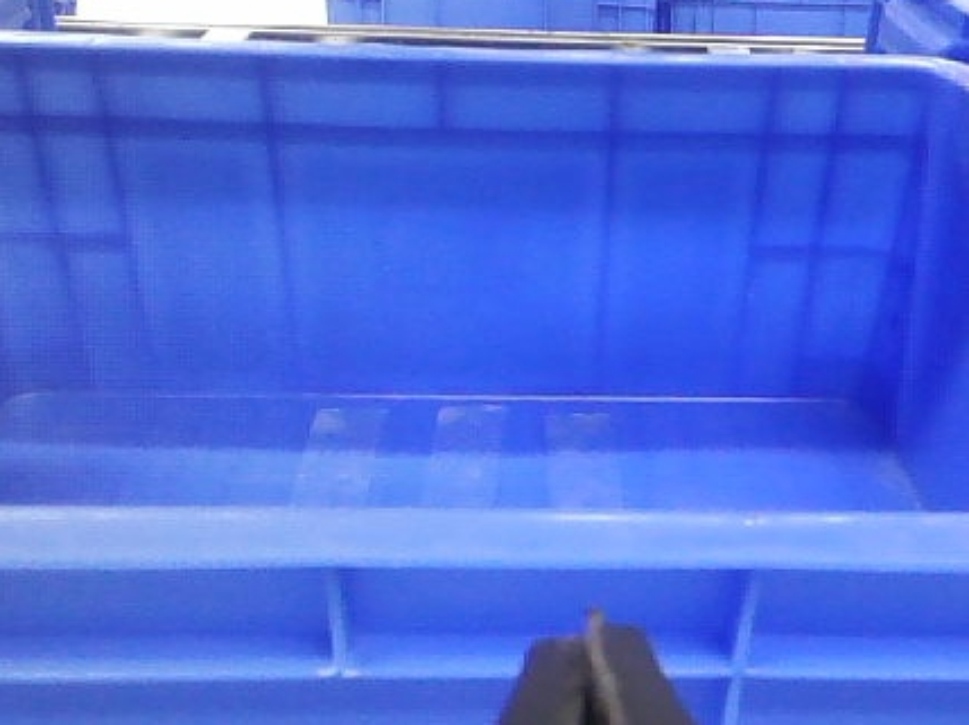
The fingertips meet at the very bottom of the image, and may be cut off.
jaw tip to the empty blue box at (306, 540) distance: 7.4 cm
